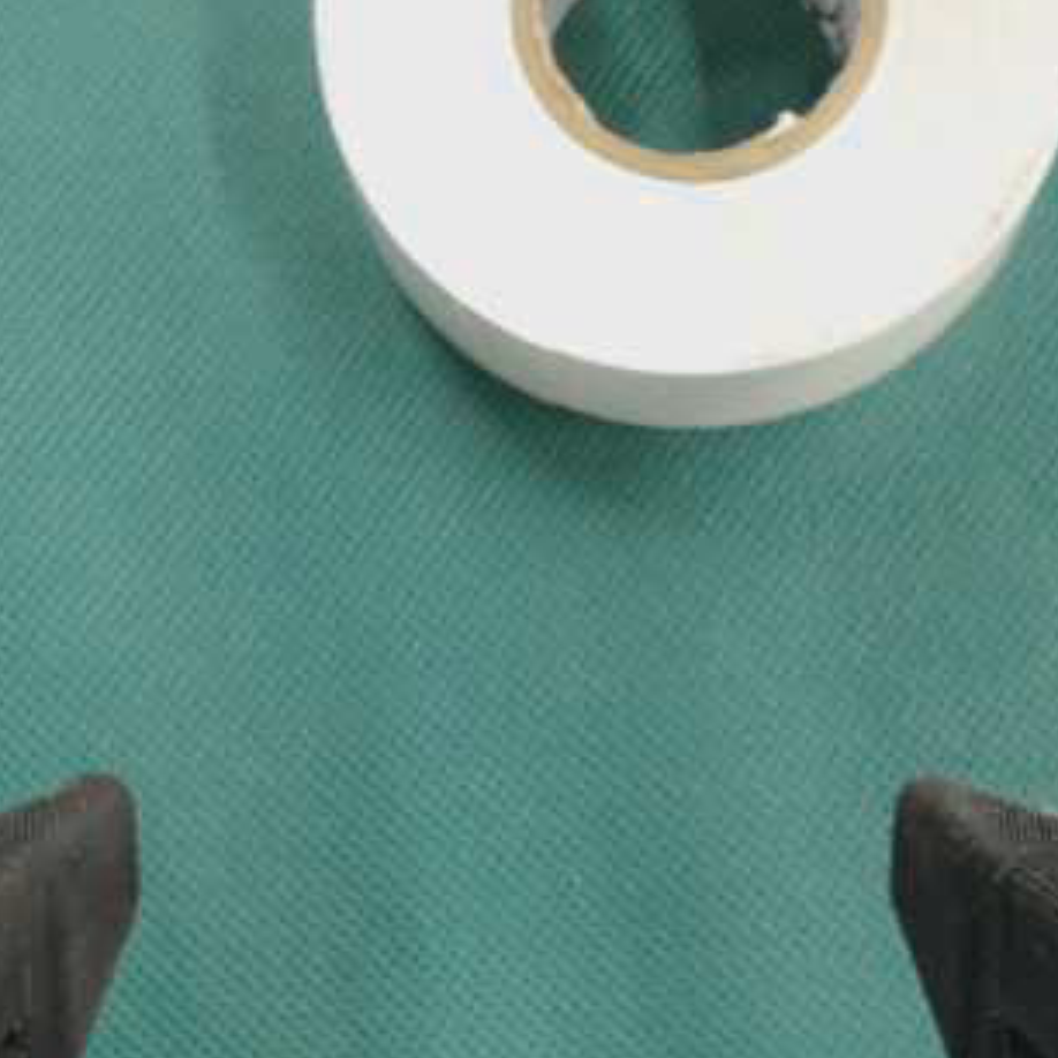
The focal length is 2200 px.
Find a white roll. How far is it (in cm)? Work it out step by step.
Pixel: (648, 288)
Edges: (354, 178), (1045, 178)
Size in pixels = 1045 − 354 = 691 px
Real size ≈ 6.6 cm
Distance from the camera = focal length × real size / size in pixels = 2200 × 6.6 / 691 = 21.0 cm
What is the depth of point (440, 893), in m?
0.222
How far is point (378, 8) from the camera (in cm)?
21.7
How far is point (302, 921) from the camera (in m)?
0.223
